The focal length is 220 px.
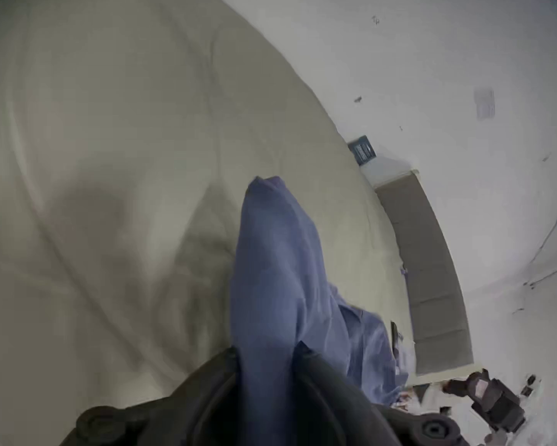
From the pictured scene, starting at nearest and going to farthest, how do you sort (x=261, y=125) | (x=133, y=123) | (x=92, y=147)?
1. (x=92, y=147)
2. (x=133, y=123)
3. (x=261, y=125)

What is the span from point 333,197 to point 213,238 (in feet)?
1.127

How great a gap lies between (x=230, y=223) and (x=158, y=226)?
0.213ft

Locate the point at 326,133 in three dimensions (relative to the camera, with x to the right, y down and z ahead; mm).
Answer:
(161, -306, 693)

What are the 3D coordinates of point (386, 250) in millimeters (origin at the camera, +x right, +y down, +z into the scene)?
(427, 98, 791)

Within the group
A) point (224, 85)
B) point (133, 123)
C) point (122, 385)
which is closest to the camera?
point (122, 385)

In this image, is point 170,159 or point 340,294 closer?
point 170,159

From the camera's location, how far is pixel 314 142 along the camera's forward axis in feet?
1.633

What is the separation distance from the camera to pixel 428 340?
709 millimetres

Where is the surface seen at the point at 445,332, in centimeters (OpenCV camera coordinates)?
(73.8, 44.8, 68.1)

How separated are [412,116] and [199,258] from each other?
134.8 centimetres

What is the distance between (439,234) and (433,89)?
0.785 meters

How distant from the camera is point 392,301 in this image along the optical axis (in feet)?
2.157

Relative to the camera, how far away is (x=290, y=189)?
0.291 metres

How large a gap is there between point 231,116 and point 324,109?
93.2 cm

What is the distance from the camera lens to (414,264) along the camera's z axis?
94.1cm

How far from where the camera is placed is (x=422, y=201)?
1.098 metres

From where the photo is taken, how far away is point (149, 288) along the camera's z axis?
0.107m

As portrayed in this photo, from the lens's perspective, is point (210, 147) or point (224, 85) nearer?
point (210, 147)

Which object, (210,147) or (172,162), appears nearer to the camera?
(172,162)

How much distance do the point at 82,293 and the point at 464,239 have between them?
2754 millimetres

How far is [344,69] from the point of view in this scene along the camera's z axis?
864 mm

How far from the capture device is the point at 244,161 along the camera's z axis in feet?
0.740
